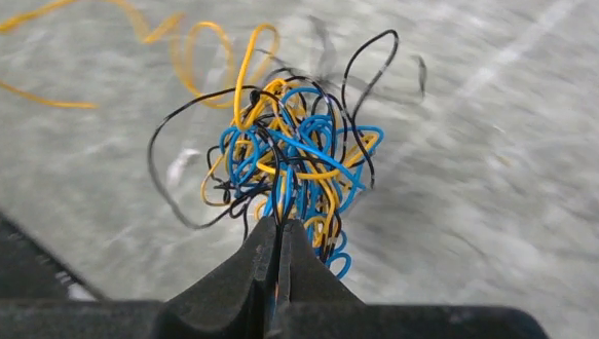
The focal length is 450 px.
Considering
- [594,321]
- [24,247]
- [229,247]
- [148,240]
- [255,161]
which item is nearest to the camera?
[255,161]

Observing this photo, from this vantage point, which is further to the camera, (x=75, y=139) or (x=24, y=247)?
(x=24, y=247)

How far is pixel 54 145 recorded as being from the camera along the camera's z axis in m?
0.359

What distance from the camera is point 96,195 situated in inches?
13.34

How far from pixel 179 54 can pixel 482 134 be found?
20.3cm

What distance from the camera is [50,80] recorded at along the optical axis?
0.362 m

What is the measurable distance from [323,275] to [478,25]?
18.7 centimetres

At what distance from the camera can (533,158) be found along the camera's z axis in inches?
8.54

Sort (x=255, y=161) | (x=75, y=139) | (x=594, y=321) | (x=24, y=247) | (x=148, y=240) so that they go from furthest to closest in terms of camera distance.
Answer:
(x=24, y=247) > (x=75, y=139) > (x=148, y=240) > (x=594, y=321) > (x=255, y=161)

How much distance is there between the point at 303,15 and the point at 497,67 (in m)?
0.115

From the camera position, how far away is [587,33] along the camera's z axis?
0.208 m

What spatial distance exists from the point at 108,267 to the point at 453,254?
9.75 inches

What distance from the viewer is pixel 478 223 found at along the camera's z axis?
227 millimetres

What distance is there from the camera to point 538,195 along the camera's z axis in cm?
21.5

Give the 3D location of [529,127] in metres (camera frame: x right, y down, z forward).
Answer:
(0.113, -0.020, 0.218)

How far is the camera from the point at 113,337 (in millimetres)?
31

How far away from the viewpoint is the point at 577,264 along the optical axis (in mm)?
208

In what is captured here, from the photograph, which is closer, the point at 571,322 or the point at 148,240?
the point at 571,322

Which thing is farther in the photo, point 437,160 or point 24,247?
point 24,247

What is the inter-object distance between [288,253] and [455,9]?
18.3 cm

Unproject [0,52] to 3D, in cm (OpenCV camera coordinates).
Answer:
(-26.3, -10.3, 38.9)

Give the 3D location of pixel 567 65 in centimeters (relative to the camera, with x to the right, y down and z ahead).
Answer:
(12.8, -5.0, 21.1)

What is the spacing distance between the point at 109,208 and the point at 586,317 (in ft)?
1.007
